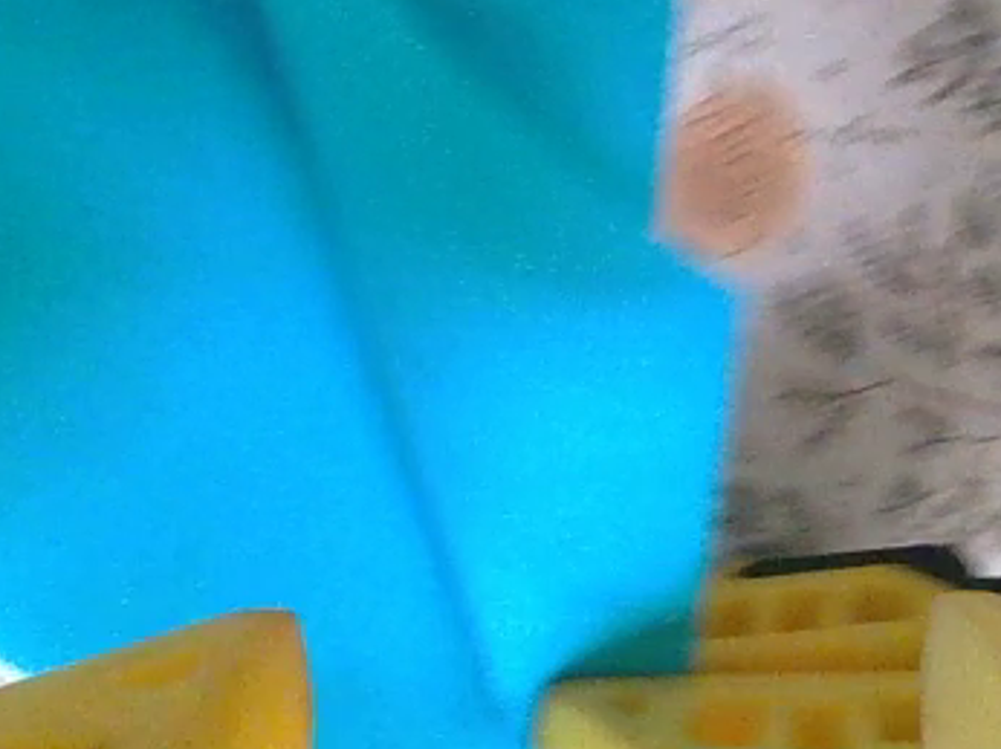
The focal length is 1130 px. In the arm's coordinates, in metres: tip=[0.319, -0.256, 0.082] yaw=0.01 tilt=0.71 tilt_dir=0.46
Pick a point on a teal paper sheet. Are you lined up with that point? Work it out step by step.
Teal paper sheet: at (316, 328)
Where the gripper would land if lowered straight down: (303, 450)
Gap right in the picture: about 0.003 m
Gap up in the picture: about 0.016 m
Picture right, in the arm's axes = (cos(yaw), sin(yaw)) = (cos(0.01), sin(0.01)) = (1.000, 0.010)
Picture up, in the arm's axes = (-sin(yaw), cos(yaw)) = (-0.010, 1.000)
Move = gap right * picture right + gap up * picture up = 0.003 * (1.000, 0.010) + 0.016 * (-0.010, 1.000) = (0.003, 0.016) m
Target = tip + move = (0.319, -0.256) + (0.003, 0.016) = (0.322, -0.240) m
Distance to move = sqrt(0.003^2 + 0.016^2) = 0.016 m
Lined up (within 0.02 m)? 0.016 < 0.02, so yes
